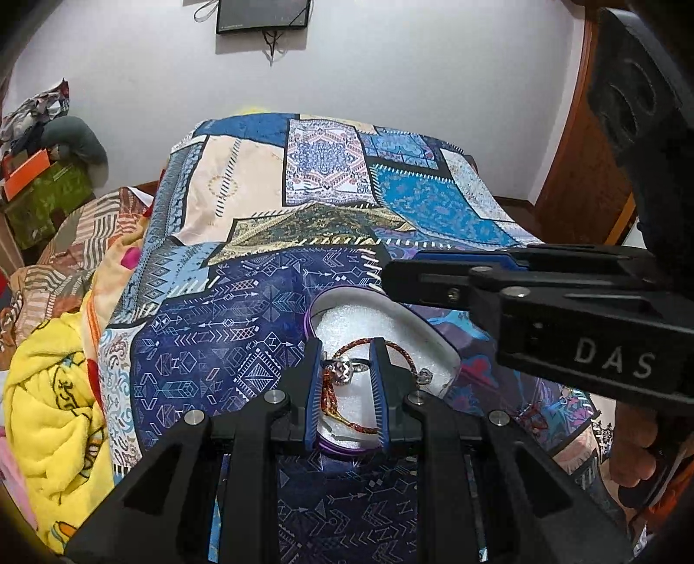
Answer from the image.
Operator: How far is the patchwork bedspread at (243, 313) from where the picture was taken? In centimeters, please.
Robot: 17.3 cm
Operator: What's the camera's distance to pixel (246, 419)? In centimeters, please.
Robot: 6.5 cm
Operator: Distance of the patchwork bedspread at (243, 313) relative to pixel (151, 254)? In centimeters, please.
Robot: 17.1 cm
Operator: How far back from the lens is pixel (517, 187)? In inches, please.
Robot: 68.1 in
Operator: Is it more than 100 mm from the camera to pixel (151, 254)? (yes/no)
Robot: Yes
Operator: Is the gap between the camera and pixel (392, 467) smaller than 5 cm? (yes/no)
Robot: No
